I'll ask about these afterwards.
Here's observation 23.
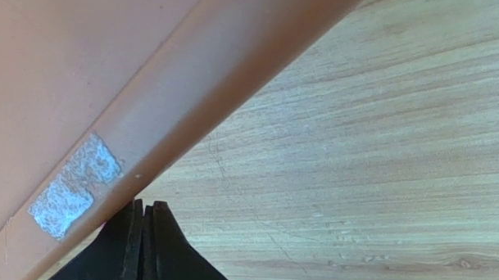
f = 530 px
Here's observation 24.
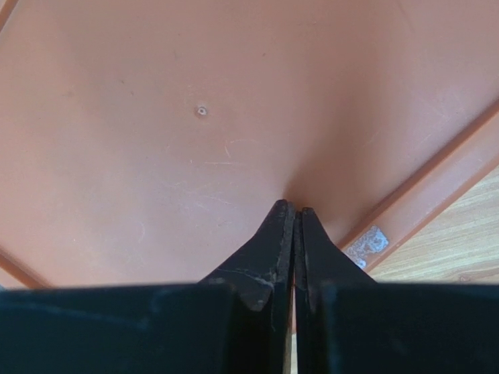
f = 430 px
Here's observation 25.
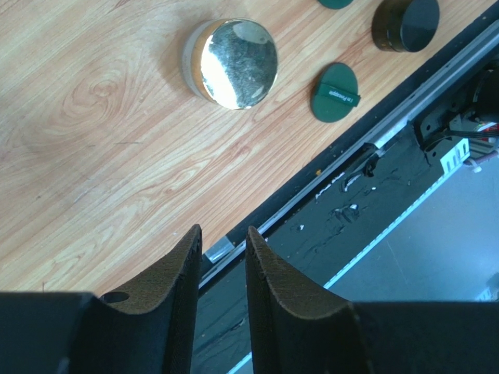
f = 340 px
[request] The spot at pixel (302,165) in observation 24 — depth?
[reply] 145 mm.
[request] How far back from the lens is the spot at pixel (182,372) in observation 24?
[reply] 32 mm.
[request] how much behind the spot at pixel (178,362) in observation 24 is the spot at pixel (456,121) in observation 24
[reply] 95 mm.
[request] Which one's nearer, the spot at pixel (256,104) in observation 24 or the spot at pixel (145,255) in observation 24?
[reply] The spot at pixel (256,104) in observation 24.
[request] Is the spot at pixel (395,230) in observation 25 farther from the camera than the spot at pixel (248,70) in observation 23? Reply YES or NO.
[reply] YES.
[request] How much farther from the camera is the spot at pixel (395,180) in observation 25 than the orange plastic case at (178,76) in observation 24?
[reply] 255 mm.
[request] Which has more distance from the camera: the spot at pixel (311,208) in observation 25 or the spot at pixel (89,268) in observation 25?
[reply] The spot at pixel (311,208) in observation 25.
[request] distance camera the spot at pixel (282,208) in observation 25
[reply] 350 mm.
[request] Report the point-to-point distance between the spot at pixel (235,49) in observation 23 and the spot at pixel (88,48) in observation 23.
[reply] 29 mm.
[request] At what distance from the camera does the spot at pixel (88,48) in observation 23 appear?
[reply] 92 mm.
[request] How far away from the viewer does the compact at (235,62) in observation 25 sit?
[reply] 210 mm.
